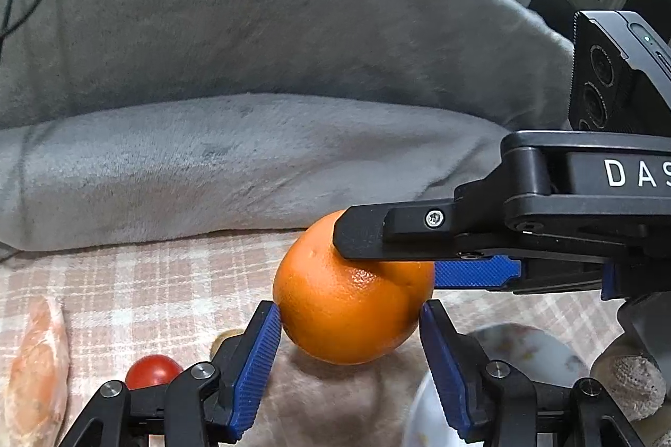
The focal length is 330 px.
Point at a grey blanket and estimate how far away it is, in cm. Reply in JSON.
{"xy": [267, 10], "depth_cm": 15.4}
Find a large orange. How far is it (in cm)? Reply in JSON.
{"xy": [346, 312], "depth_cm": 11.0}
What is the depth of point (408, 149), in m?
0.249
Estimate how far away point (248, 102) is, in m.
0.182
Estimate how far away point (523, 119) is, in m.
0.330
